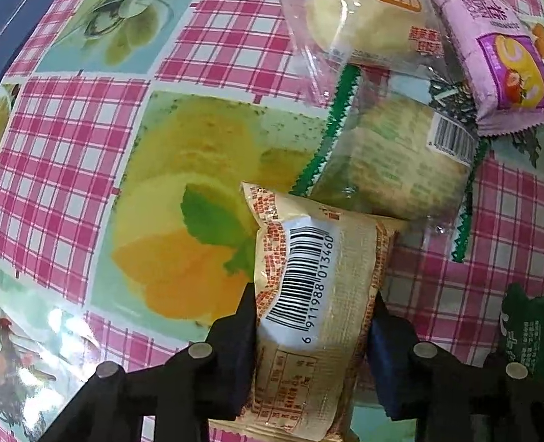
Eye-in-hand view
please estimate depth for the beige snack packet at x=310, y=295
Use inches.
Around 3.6 in.
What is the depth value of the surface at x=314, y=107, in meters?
It's roughly 0.143 m from the lens.
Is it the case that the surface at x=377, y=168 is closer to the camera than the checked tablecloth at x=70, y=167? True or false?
True
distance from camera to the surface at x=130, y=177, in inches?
That's 5.8 in.
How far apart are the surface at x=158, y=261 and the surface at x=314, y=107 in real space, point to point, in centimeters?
roughly 10.3 cm
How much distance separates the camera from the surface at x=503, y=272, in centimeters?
Looks like 12.3 cm.
